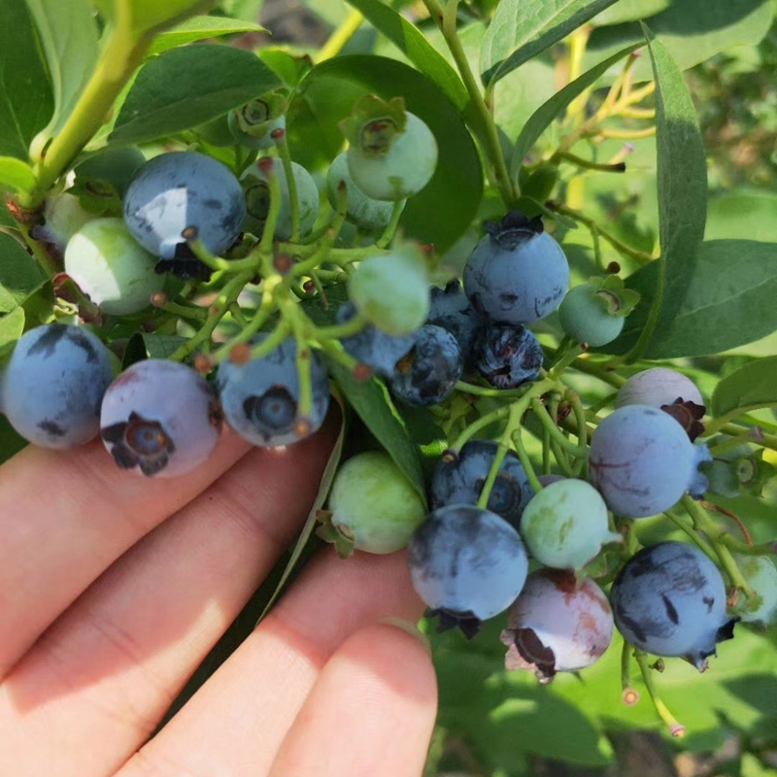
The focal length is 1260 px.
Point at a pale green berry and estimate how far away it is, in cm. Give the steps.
Position in the image: (375, 503)
Endpoints: (351, 458), (399, 549)
Size in pixels = √((399 − 351)² + (549 − 458)²) = 103 px
Real size ≈ 1.3 cm
Distance = focal length × real size ÷ size in pixels = 1260 × 1.3 ÷ 103 = 15.9 cm
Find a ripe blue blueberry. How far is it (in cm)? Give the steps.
Position in the image: (466, 565)
Endpoints: (453, 504), (477, 631)
Size in pixels = √((477 − 453)² + (631 − 504)²) = 129 px
Real size ≈ 1.6 cm
Distance = focal length × real size ÷ size in pixels = 1260 × 1.6 ÷ 129 = 15.6 cm
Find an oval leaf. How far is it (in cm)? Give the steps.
Position in the image: (676, 194)
Endpoints: (664, 337), (667, 51)
Size in pixels = √((667 − 664)² + (337 − 51)²) = 286 px
Real size ≈ 4.0 cm
Distance = focal length × real size ÷ size in pixels = 1260 × 4.0 ÷ 286 = 17.6 cm
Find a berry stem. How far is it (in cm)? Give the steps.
Position in the image: (290, 185)
Endpoints: (283, 133), (296, 240)
Size in pixels = √((296 − 283)² + (240 − 133)²) = 108 px
Real size ≈ 1.3 cm
Distance = focal length × real size ÷ size in pixels = 1260 × 1.3 ÷ 108 = 15.2 cm
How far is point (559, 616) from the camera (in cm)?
16.3
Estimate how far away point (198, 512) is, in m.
0.21
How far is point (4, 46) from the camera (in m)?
0.17
